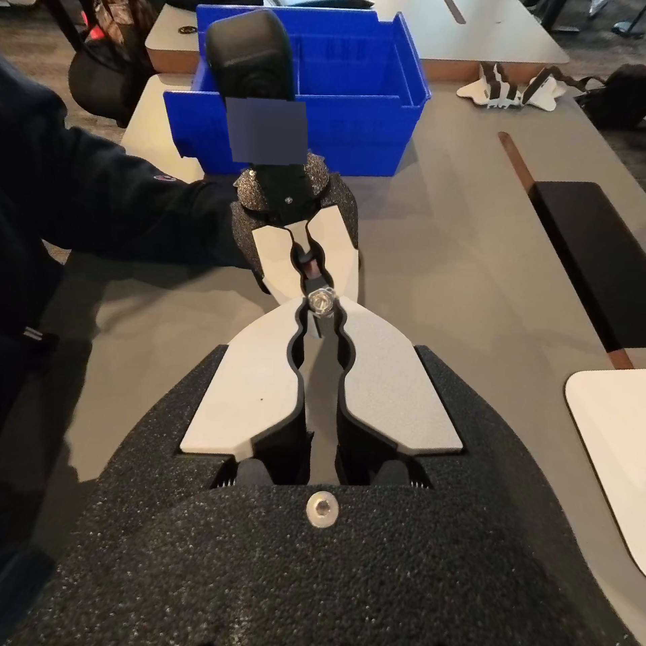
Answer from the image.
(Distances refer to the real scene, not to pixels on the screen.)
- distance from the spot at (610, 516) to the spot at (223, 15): 70.0 centimeters
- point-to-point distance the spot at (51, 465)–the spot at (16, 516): 3.6 centimeters
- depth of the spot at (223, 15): 37.0 centimeters
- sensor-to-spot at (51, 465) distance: 22.0 centimeters
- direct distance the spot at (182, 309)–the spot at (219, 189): 13.2 centimeters
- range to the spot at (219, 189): 28.7 centimeters
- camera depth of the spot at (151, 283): 29.6 centimeters
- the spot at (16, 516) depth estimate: 20.4 centimeters
